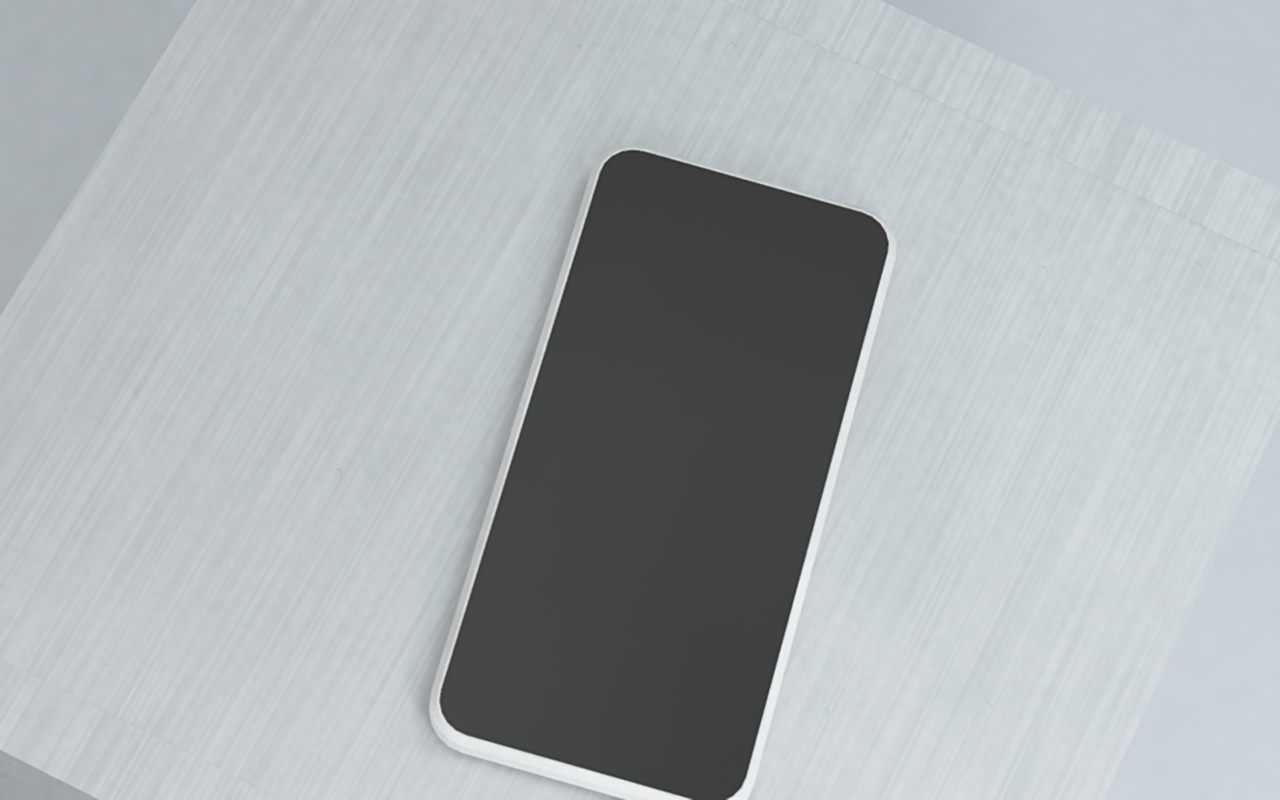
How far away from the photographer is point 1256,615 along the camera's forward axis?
1.187 meters

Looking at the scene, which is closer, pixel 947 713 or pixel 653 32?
pixel 947 713

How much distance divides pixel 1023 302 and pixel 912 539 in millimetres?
66

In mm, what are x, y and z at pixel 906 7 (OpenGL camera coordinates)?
(90, 133, -1260)

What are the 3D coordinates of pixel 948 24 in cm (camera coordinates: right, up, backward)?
(10.4, 12.7, -125.9)

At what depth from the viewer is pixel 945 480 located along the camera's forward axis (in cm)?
84.6

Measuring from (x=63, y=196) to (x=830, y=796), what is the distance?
0.480 metres

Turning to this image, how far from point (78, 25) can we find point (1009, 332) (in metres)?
0.473

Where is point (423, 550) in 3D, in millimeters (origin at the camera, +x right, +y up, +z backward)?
(-48, -34, -830)

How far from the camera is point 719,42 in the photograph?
0.884 m

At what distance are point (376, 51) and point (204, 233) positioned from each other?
6.2 centimetres

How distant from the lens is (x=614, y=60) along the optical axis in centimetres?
88.0

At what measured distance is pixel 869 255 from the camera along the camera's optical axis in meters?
0.857

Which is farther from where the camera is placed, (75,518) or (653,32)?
(653,32)

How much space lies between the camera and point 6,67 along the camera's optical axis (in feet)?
4.019

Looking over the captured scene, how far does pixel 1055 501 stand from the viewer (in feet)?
2.777

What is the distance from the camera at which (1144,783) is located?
1163 mm

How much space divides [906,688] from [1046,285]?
0.105 meters

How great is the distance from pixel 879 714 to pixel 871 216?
11.8 cm

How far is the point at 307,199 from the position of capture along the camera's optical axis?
860 millimetres
